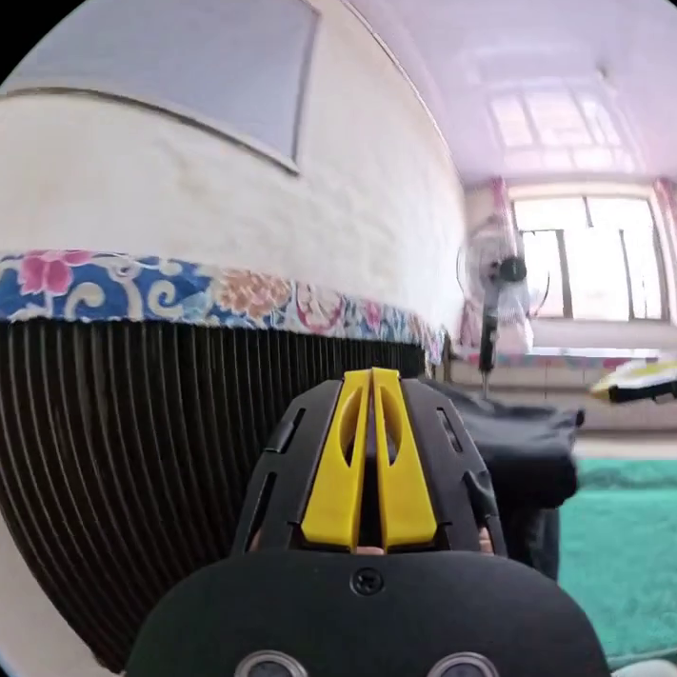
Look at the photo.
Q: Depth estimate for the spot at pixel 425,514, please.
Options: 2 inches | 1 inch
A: 2 inches
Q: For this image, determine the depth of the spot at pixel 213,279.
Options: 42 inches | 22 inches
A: 22 inches
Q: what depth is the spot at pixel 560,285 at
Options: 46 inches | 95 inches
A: 95 inches
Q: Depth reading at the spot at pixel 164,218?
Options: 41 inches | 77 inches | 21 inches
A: 21 inches
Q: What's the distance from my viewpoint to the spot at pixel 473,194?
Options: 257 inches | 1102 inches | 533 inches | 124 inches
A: 124 inches
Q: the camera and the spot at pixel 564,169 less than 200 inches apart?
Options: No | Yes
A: Yes
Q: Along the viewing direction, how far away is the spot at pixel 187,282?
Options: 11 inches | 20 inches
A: 20 inches
